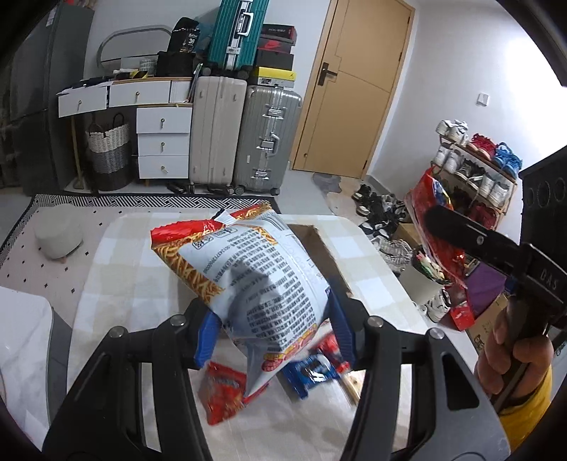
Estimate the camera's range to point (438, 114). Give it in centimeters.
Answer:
147.0 cm.
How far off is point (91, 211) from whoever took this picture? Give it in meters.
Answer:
1.064 m.
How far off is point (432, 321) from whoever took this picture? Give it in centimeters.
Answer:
97.6 cm.
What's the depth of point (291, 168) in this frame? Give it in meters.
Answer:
2.177 m.
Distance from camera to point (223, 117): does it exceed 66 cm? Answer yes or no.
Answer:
Yes.
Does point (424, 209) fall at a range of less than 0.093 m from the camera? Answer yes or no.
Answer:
No.
